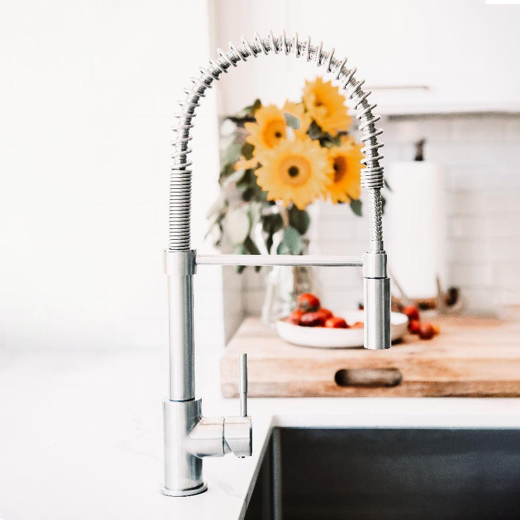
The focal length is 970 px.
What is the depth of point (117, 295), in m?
1.734
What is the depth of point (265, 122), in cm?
154.9
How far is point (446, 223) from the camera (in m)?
2.000
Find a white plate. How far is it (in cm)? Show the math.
Pixel: (337, 334)
Opposite edges: (280, 336), (407, 326)
Size in pixels = √((407 − 280)² + (336 − 326)²) = 127 px
Actual size ≈ 19.8 cm
Distance from the camera = focal length × actual size / size in pixels = 970 × 19.8 / 127 = 151.2 cm
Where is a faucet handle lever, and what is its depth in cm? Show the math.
Pixel: (243, 384)
Opposite edges: (243, 353), (243, 416)
Size in pixels = 416 − 353 = 63 px
Actual size ≈ 6.9 cm
Distance from the camera = focal length × actual size / size in pixels = 970 × 6.9 / 63 = 106.2 cm
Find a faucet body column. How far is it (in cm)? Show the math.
Pixel: (183, 400)
Opposite edges: (179, 252), (202, 492)
Size in pixels = √((202 − 179)² + (492 − 252)²) = 241 px
Actual size ≈ 26.2 cm
Distance from the camera = focal length × actual size / size in pixels = 970 × 26.2 / 241 = 105.5 cm
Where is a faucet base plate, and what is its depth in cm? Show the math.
Pixel: (184, 491)
Opposite edges: (161, 492), (207, 489)
Size in pixels = √((207 − 161)² + (492 − 489)²) = 46 px
Actual size ≈ 5.0 cm
Distance from the camera = focal length × actual size / size in pixels = 970 × 5.0 / 46 = 105.4 cm
